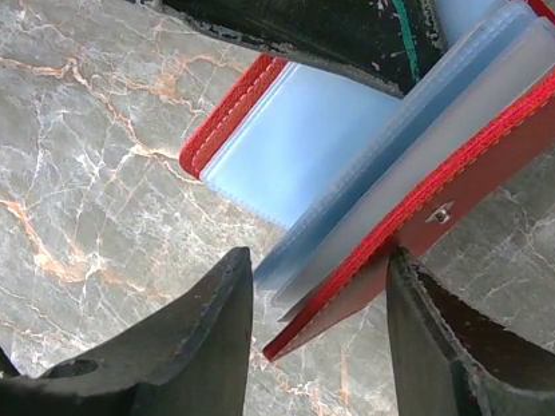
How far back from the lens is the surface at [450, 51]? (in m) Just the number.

0.130

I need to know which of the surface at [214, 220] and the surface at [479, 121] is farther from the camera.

surface at [214, 220]

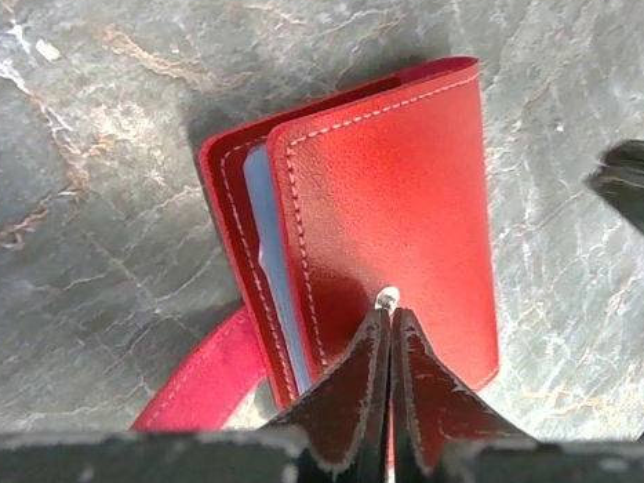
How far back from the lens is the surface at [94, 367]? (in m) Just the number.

0.134

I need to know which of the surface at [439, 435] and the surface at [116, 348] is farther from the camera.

surface at [116, 348]

